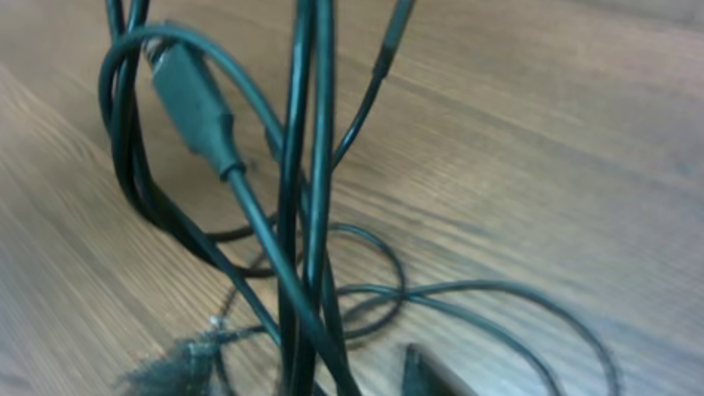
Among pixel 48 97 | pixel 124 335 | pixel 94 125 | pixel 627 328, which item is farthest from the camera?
pixel 48 97

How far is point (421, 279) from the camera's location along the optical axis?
328 mm

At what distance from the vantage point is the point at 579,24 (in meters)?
0.435

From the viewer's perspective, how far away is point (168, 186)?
1.336 ft

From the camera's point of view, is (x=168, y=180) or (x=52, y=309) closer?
(x=52, y=309)

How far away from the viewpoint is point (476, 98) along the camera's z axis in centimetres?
40.7

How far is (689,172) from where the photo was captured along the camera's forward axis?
0.342m

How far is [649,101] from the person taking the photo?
37.9 centimetres

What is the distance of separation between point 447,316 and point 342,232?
0.313 ft

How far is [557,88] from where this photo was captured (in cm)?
39.9

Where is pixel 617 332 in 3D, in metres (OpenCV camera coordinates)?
(0.153, 0.078, 0.294)

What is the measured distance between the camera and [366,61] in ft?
1.482

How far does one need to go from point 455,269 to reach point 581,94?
0.598 feet

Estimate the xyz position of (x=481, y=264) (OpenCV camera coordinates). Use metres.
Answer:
(0.085, 0.044, 0.327)

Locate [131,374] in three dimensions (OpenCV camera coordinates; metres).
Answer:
(-0.152, 0.122, 0.320)

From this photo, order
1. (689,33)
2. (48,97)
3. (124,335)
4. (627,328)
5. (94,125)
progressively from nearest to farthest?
(627,328) → (124,335) → (689,33) → (94,125) → (48,97)

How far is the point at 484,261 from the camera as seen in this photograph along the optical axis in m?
0.329

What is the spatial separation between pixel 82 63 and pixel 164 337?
371mm

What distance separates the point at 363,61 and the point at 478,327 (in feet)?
0.862

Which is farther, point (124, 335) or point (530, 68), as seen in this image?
point (530, 68)

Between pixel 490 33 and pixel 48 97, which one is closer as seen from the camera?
pixel 490 33

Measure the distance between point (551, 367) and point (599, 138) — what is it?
0.574 feet

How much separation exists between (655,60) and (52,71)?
0.606 metres
